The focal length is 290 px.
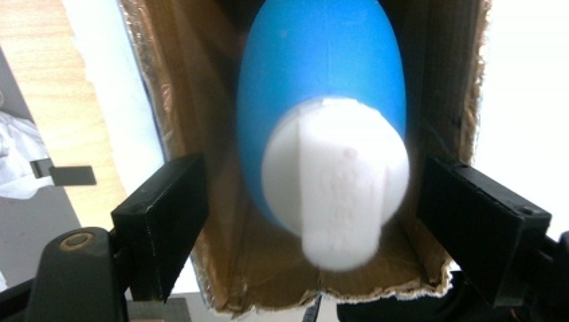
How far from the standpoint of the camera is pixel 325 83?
3.21 inches

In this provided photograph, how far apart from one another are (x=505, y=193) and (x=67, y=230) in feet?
4.54

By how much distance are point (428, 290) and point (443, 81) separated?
7.9cm

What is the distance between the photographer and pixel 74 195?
1.032ft

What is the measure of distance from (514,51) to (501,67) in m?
0.01

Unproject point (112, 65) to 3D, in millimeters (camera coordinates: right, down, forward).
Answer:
(-151, -84, 252)

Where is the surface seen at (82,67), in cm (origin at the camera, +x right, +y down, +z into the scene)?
(-18.3, -8.5, 26.2)

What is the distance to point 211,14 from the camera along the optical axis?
15.1 cm

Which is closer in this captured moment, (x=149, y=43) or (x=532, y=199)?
(x=149, y=43)

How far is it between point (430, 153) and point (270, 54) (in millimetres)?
63

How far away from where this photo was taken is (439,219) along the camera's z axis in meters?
0.09

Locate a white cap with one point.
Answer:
[322,101]

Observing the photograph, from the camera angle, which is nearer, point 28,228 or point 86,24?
point 86,24

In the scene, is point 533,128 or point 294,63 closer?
point 294,63

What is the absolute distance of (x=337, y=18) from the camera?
81 mm

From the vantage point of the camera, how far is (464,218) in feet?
0.25

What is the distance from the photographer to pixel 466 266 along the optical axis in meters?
0.08

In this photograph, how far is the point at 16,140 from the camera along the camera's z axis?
37.99 inches
